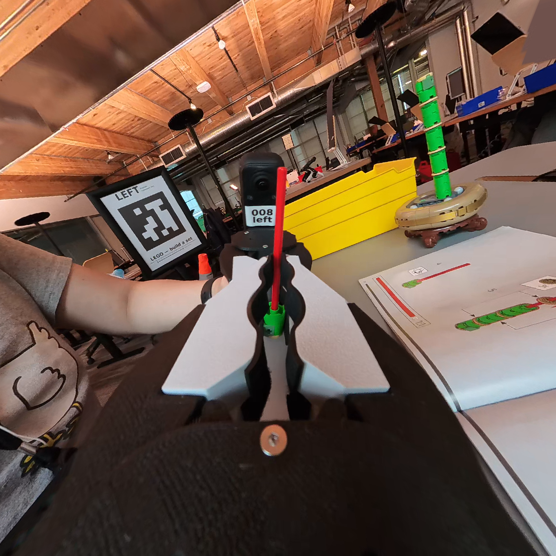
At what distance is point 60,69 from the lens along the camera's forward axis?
252.7 centimetres

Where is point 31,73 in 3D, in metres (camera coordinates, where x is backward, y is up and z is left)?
(-2.463, 2.164, 2.604)

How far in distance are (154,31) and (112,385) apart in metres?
3.614

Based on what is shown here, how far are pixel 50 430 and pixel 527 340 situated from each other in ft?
1.383

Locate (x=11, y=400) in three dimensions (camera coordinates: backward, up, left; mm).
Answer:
(-235, -123, 268)

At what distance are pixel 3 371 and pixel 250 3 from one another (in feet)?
15.625

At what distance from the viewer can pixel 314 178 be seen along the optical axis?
1.900 m

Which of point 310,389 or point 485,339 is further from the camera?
point 485,339

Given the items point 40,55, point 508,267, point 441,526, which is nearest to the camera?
point 441,526

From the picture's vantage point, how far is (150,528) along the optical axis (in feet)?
0.129

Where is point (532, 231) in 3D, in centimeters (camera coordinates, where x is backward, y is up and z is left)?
(-24.7, 4.9, -26.9)

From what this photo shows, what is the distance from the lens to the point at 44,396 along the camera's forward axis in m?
0.261

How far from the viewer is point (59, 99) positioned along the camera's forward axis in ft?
9.164

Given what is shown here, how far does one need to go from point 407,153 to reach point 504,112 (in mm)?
906

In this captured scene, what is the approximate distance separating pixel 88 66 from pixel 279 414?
4.044 meters

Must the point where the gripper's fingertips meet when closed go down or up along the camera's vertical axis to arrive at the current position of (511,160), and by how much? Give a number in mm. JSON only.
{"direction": "up", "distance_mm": 229}

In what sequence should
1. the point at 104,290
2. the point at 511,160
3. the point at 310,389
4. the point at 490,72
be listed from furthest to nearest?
the point at 490,72, the point at 511,160, the point at 104,290, the point at 310,389

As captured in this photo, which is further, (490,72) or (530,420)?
(490,72)

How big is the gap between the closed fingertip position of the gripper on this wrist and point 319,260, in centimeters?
30.4

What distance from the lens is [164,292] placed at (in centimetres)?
37.7

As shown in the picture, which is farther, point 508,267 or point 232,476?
point 508,267

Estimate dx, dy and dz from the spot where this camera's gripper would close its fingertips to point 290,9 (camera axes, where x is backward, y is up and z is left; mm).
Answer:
(-3839, 4588, -222)

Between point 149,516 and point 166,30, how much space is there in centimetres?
392.1

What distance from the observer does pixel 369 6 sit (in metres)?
4.565

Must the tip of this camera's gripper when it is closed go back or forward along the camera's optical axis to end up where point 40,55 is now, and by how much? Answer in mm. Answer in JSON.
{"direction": "forward", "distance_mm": 2209}

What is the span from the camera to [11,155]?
10.150 ft

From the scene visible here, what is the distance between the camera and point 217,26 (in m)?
3.693
